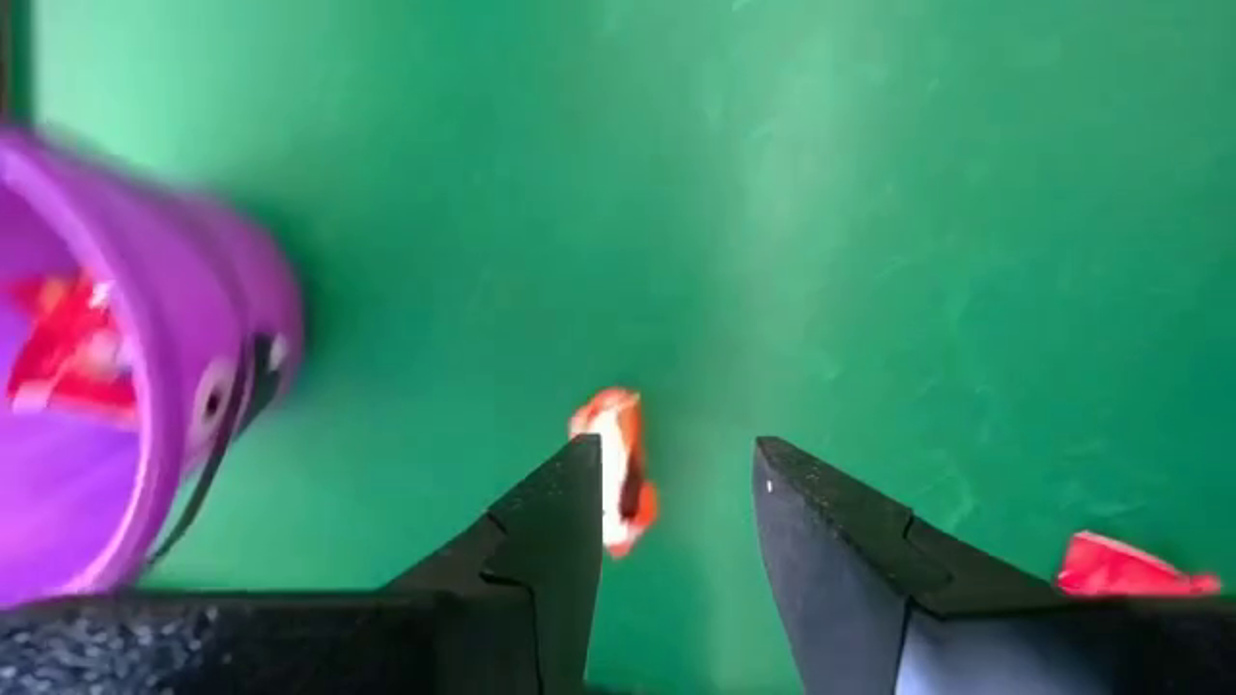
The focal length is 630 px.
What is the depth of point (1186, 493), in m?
0.300
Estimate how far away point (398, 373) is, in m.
0.309
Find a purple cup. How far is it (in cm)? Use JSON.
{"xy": [196, 271], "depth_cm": 19.6}
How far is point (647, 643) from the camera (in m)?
0.334
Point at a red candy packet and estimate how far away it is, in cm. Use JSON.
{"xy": [70, 375], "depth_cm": 24.3}
